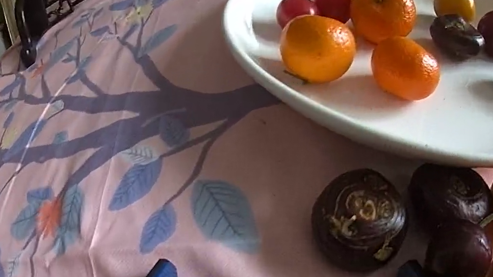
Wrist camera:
Question: Perspective aside, which is smaller, the dark ridged fruit near 359,220 or the dark cherry?
Answer: The dark cherry

Question: which way does the dark ridged fruit near 359,220 need to move to get to the plate near 434,132? left or right?
Answer: Right

Question: To reach the dark ridged fruit near 359,220, which way would the dark cherry need to slide across the image, right or left?
Answer: Left

Question: The plate near 434,132 doesn't move. Which direction in the frame, up or down, does the dark cherry have to travel to reach it?
Answer: Up

Question: In image coordinates, must the dark ridged fruit near 359,220 move up or down to reach the plate near 434,132?
Answer: Up

Question: To be at the plate near 434,132, must the dark cherry go farther from the camera or closer to it?
Answer: Farther

